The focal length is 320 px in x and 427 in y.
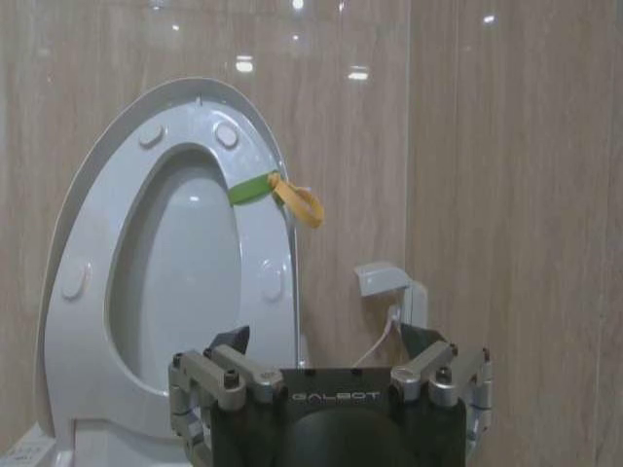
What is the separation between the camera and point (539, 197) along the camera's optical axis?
1.315 feet

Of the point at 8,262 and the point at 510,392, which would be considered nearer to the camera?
the point at 510,392

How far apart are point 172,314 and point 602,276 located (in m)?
0.580

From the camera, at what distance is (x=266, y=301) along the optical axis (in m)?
0.471

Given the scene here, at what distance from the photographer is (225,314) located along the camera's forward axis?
0.531 metres

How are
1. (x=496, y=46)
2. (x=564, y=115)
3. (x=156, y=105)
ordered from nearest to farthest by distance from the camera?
1. (x=564, y=115)
2. (x=496, y=46)
3. (x=156, y=105)

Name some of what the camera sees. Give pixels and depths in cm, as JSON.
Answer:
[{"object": "lid", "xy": [166, 118], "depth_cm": 54.6}]

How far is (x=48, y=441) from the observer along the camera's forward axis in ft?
1.408

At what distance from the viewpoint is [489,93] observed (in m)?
0.519

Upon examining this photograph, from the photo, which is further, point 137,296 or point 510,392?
point 137,296

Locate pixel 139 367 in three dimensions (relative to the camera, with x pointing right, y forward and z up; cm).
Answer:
(-28.4, 50.2, -15.7)

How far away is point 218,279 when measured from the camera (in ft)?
1.766

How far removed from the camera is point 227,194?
1.828 ft

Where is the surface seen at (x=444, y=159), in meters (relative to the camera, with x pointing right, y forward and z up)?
(0.283, 0.675, 0.129)

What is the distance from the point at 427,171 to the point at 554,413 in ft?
1.576

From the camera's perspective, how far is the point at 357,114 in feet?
2.709

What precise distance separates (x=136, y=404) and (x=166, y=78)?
62.7 centimetres

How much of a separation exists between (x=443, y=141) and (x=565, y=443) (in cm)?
47.1
